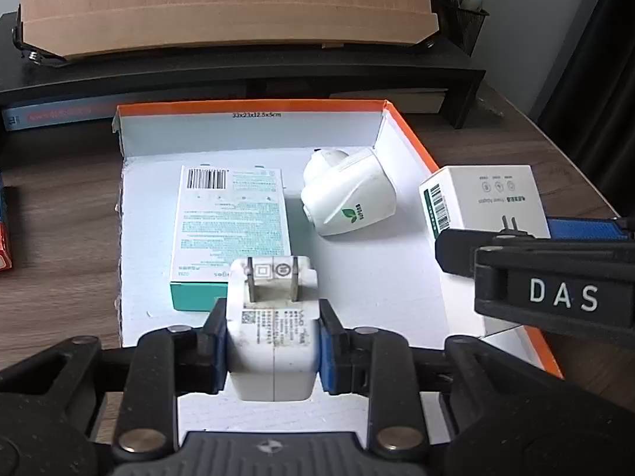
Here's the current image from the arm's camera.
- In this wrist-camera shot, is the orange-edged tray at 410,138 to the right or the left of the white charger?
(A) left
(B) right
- (B)
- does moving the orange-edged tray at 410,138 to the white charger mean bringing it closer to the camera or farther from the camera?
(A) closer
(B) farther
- (A)
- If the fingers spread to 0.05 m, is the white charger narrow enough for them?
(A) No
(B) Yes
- (B)
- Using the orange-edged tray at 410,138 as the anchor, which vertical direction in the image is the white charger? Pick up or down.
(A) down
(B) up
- (A)
